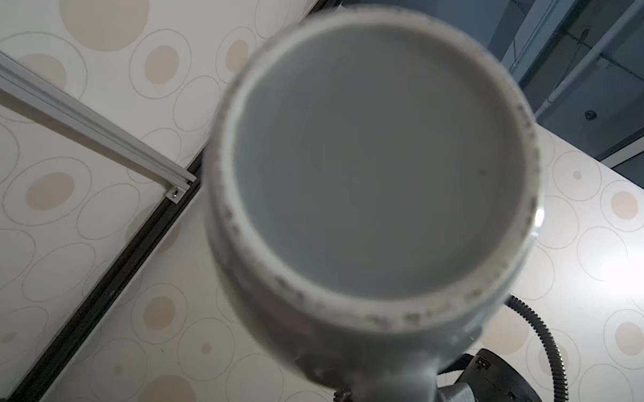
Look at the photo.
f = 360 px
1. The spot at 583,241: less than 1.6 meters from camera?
Yes
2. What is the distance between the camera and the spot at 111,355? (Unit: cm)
73.8 centimeters
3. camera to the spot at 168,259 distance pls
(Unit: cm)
76.5 centimeters
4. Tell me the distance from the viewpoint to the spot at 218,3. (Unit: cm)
61.4 centimeters
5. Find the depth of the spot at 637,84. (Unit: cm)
238.6 centimeters
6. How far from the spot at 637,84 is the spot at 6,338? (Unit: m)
3.554 meters
